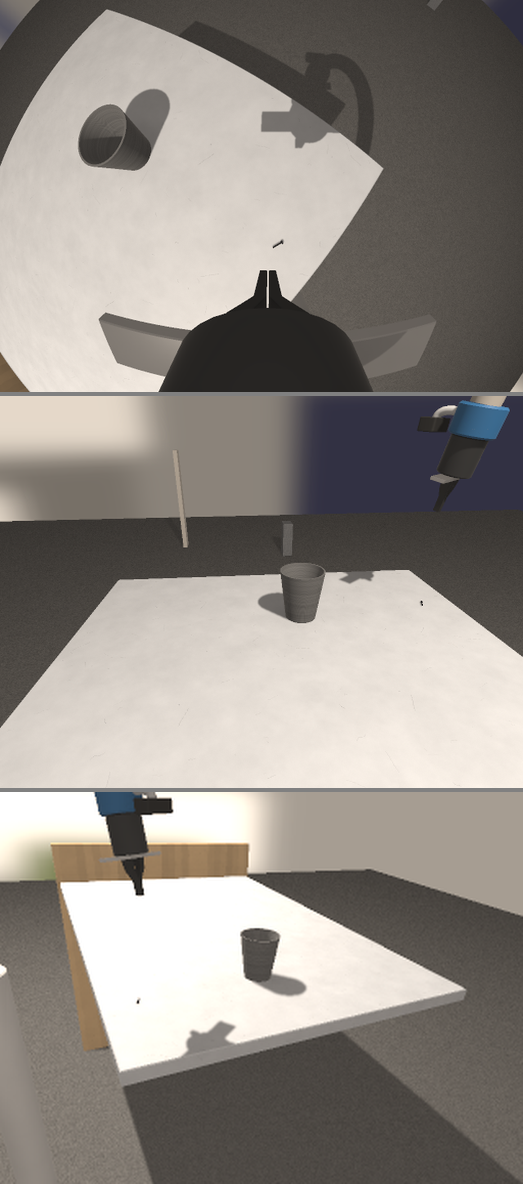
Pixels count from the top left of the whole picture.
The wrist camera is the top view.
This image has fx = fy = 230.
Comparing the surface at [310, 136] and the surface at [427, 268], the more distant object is the surface at [427, 268].
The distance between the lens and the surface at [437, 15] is 49.6 inches.
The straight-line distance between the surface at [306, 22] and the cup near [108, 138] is 59.4 inches.
